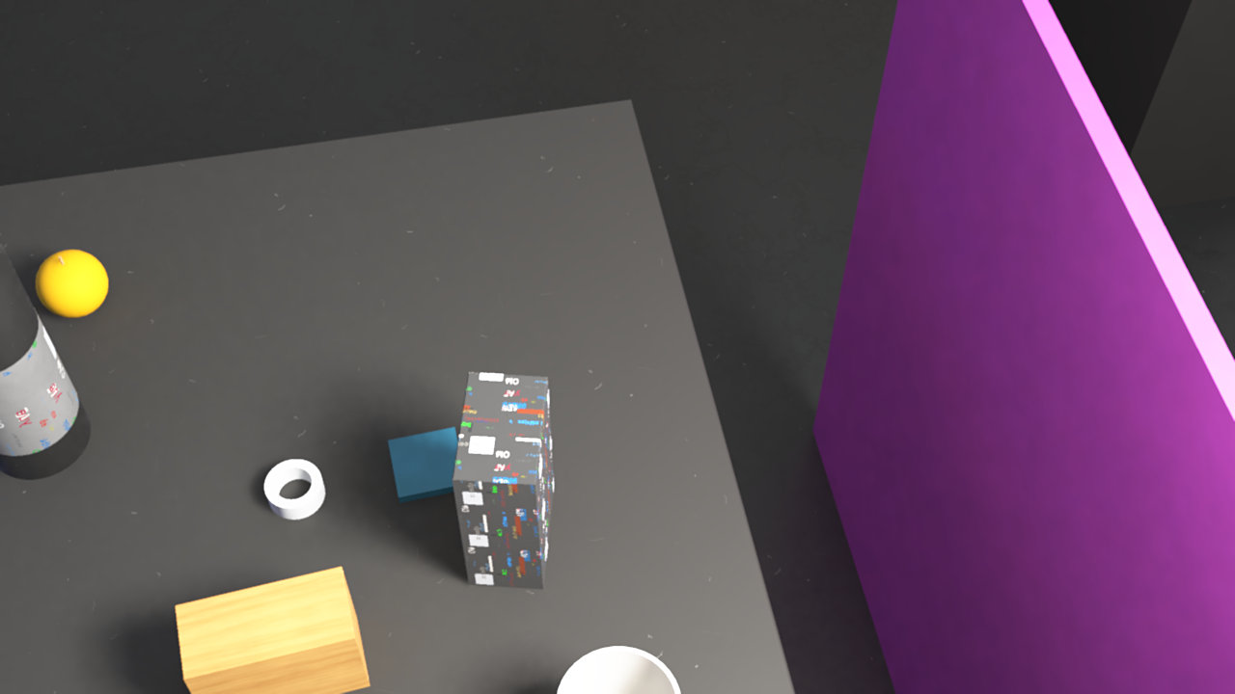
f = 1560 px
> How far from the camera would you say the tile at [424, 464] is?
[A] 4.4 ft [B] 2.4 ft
[A] 4.4 ft
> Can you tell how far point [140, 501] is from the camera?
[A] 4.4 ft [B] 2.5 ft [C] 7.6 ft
[A] 4.4 ft
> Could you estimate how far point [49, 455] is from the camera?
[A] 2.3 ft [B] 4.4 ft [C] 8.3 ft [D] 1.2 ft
[B] 4.4 ft
